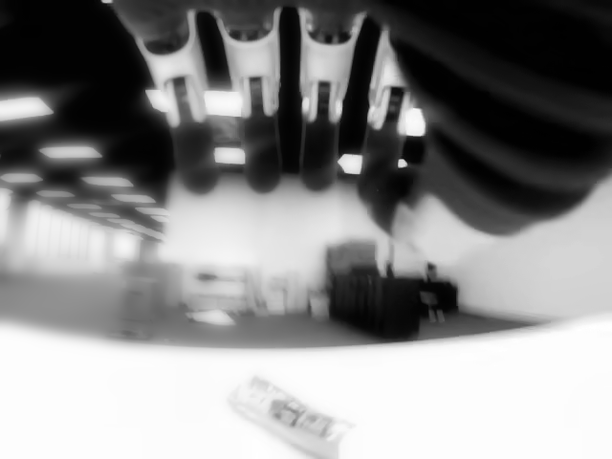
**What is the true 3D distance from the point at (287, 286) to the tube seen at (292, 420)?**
658.9cm

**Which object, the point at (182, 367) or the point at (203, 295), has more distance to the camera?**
the point at (203, 295)

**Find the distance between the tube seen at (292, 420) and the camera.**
20.8cm

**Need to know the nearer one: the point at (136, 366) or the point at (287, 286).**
the point at (136, 366)

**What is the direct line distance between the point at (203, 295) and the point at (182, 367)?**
614.1cm

